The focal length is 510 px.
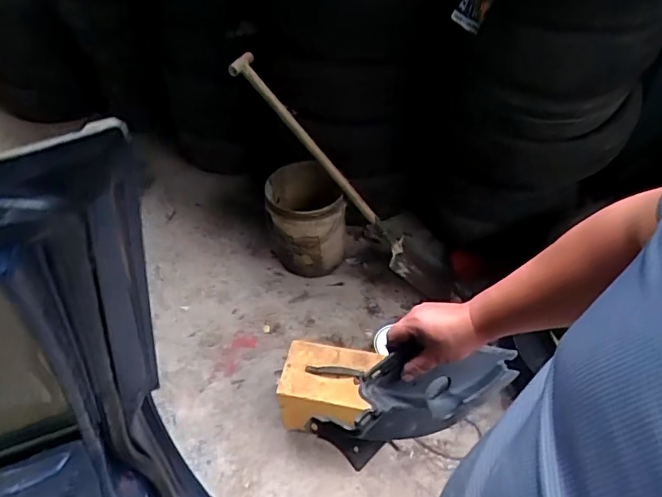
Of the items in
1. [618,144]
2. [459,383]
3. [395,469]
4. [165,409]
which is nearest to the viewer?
[459,383]

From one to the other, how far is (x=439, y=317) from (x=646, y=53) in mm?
1385

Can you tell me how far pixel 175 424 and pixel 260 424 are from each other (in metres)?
0.261

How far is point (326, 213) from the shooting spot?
1770 mm

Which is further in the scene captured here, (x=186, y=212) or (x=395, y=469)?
(x=186, y=212)

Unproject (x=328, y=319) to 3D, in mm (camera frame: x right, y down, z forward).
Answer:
(-8, 257, 1832)

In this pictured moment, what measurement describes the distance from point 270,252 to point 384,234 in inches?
18.50

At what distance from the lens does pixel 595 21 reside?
4.631ft

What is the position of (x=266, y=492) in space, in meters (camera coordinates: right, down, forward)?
(-0.182, 0.685, 1.426)

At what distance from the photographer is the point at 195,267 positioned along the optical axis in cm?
200.2

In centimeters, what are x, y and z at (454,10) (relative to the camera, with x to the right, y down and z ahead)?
(39.7, -76.6, 163.6)

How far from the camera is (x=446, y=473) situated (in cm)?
143.9

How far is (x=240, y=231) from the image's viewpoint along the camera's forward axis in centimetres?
206.7

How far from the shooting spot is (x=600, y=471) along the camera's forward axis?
0.859 ft

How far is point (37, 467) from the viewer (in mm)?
537

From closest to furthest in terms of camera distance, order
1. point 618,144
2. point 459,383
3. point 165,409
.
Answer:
point 459,383 < point 165,409 < point 618,144

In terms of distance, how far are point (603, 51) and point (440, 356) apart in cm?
130.5

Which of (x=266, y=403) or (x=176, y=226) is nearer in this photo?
(x=266, y=403)

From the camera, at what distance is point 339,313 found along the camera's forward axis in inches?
72.80

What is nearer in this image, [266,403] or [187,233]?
[266,403]

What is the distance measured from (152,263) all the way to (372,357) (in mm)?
965

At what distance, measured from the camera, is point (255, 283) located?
2.006 meters

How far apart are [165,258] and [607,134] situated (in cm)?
174.6
